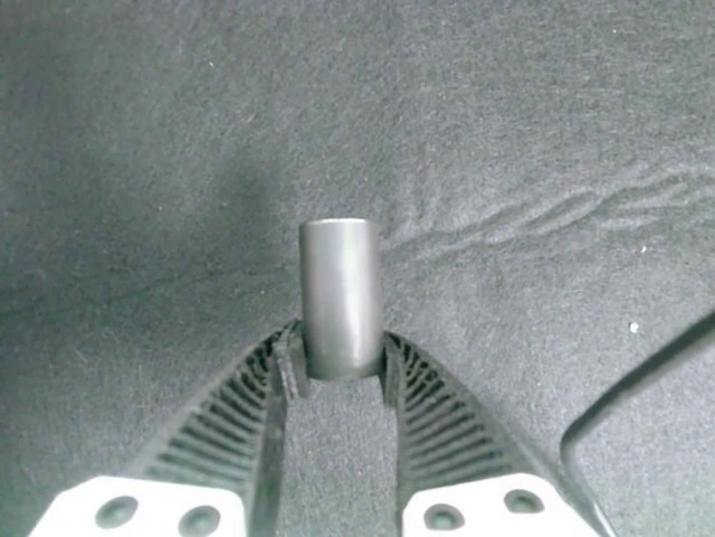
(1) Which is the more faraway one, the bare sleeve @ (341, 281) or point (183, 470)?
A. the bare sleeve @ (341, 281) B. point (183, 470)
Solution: A.
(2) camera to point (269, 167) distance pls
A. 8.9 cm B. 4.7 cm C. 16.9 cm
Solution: C.
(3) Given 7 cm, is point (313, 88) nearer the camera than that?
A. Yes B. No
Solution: B.
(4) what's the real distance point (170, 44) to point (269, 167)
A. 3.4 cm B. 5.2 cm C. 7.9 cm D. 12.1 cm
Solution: B.
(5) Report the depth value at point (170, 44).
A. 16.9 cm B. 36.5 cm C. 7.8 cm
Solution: A.
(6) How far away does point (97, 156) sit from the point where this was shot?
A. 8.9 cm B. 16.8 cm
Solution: B.
